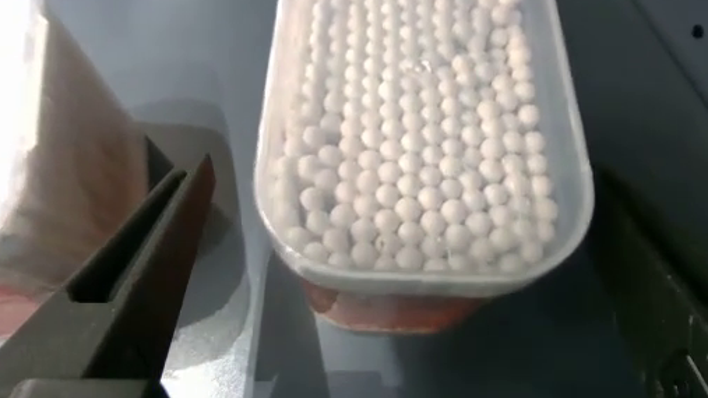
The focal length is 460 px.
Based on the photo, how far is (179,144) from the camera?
18.7cm

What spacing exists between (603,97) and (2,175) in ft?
0.69

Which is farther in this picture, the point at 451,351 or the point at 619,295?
the point at 451,351

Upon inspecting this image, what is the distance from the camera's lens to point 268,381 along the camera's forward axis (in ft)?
0.49

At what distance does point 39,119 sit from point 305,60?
0.195 ft

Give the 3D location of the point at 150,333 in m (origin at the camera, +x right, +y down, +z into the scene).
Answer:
(-0.039, 0.025, 0.088)

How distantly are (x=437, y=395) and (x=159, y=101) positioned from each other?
0.16 m

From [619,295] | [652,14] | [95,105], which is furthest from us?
[652,14]

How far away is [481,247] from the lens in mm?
89

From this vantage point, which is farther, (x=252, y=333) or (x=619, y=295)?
(x=252, y=333)

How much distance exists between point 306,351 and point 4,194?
0.10 m

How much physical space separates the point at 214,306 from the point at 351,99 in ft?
0.31

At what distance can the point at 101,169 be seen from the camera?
0.14 m

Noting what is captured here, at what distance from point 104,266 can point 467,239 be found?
0.228ft

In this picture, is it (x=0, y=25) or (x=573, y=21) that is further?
(x=573, y=21)

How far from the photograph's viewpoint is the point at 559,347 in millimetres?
154

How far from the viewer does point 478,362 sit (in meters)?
0.15

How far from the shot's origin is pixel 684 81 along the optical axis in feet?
0.63

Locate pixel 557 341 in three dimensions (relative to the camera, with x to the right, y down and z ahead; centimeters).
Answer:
(6.8, 4.7, 15.4)

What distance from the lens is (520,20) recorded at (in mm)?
111

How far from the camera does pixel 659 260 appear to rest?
86mm

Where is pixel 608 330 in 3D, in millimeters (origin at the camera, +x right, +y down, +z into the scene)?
(85, 44, 156)

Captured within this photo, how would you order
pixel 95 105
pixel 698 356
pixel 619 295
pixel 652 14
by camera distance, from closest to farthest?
pixel 698 356 → pixel 619 295 → pixel 95 105 → pixel 652 14
